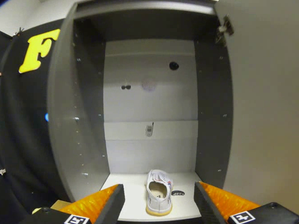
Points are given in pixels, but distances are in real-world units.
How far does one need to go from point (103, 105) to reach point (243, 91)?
0.435 meters

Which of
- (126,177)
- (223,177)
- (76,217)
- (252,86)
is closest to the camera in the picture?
(76,217)

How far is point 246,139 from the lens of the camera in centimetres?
21.4

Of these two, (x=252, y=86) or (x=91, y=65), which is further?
(x=91, y=65)

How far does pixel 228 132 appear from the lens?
0.285 meters

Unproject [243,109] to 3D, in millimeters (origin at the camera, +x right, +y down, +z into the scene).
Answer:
(170, -9, 228)

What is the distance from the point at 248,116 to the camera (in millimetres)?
213

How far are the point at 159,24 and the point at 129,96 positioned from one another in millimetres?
292

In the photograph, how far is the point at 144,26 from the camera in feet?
1.257

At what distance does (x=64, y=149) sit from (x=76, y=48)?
26.5cm

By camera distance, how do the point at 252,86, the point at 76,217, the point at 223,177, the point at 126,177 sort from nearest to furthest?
1. the point at 76,217
2. the point at 252,86
3. the point at 223,177
4. the point at 126,177

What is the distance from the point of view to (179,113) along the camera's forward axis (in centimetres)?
50.9

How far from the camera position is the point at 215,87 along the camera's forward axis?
344 millimetres

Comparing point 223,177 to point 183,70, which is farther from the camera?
point 183,70

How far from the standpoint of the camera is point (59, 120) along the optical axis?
0.245 meters

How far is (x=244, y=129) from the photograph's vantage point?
0.733 feet

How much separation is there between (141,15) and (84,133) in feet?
1.246

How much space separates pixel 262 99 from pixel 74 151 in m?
0.379

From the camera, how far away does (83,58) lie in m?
0.338

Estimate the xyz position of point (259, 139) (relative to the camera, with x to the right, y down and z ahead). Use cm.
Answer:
(17.4, 4.7, 18.2)

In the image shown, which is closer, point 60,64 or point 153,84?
point 60,64

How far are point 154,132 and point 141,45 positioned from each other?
0.370 metres

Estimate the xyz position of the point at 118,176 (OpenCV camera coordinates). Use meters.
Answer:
(-0.119, 0.269, 0.487)
